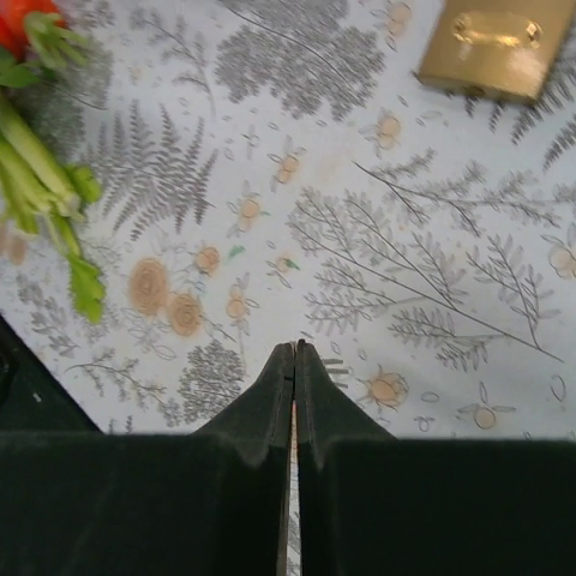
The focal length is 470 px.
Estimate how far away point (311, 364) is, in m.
0.12
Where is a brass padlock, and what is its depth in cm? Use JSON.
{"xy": [493, 48], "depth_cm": 20.3}
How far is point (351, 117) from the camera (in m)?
0.25
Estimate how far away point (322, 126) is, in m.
0.26
